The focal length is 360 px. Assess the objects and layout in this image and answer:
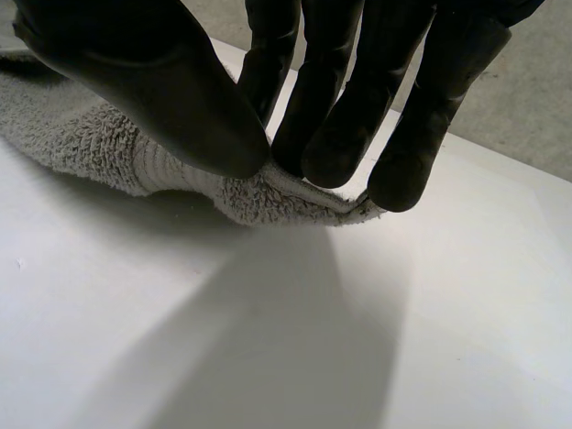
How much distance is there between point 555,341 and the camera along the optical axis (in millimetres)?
305

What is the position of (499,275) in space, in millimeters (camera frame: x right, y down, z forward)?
(208, 60, 354)

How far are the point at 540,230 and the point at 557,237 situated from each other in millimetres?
21

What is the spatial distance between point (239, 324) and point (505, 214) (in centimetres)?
37.5

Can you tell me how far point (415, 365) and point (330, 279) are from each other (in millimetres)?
86

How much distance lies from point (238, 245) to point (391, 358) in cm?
14.0

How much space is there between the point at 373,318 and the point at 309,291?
5.2 centimetres

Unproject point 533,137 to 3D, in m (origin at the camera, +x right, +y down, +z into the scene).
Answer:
(0.414, -0.130, 0.604)

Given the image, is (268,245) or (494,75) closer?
(268,245)

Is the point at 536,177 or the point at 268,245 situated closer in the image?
the point at 268,245

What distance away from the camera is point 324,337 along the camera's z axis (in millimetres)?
248

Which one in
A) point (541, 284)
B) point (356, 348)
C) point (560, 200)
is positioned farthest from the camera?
point (560, 200)

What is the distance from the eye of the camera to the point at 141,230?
10.74 inches

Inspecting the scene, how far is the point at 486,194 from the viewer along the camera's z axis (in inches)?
18.78

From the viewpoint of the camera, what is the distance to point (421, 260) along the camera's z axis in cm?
33.9

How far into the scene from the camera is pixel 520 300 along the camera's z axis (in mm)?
335

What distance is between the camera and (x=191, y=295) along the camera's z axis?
0.244m

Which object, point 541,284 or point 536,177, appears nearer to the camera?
point 541,284

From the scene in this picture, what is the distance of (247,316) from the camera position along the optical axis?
244 mm

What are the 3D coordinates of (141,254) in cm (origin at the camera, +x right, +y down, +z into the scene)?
(-10.4, 2.9, 25.7)

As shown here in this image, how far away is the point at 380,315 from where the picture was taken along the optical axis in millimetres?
277

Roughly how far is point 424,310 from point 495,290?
92 mm

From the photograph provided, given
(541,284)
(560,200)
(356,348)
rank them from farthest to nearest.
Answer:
(560,200) → (541,284) → (356,348)
